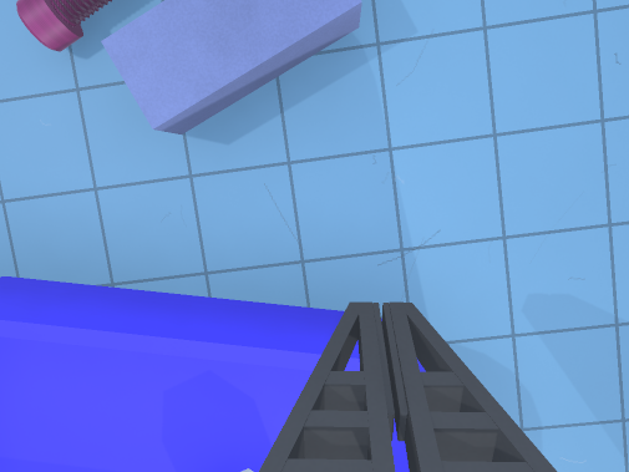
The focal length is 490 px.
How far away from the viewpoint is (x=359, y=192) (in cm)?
17.2

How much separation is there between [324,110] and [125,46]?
0.066m

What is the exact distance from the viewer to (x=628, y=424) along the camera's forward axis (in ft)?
0.585

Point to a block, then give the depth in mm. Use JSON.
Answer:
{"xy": [237, 28], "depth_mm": 140}

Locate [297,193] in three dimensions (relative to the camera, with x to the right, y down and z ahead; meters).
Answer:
(-0.006, -0.015, 0.173)

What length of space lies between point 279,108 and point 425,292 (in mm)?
82

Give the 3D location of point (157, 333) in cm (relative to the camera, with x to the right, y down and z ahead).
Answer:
(-4.5, 2.8, 14.1)

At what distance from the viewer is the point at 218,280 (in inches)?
7.06

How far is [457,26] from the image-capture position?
162mm

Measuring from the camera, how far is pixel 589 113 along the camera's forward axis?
0.164m

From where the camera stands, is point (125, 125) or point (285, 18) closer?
point (285, 18)

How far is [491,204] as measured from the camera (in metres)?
0.170

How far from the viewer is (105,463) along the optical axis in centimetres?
18.9

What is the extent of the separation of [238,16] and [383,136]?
61 mm

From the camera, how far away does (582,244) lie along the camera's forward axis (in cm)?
17.0

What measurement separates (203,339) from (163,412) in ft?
0.207
